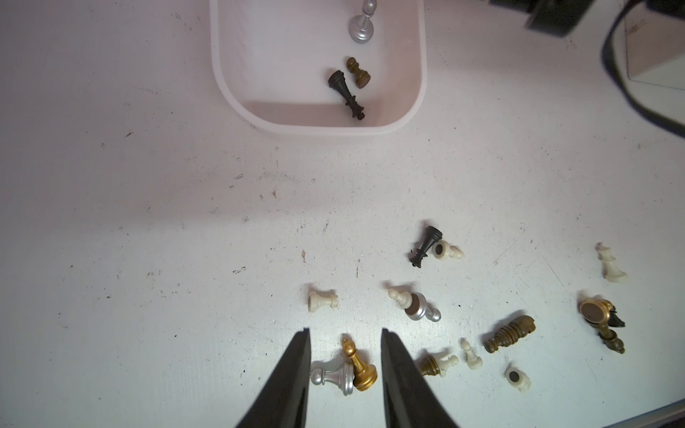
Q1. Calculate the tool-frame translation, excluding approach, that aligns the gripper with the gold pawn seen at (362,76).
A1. 19 mm to the right, then 92 mm up

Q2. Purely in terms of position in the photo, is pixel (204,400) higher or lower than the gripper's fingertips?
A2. Lower

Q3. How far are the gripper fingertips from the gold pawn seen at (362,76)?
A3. Approximately 230 mm

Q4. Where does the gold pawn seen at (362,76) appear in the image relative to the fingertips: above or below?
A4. Above

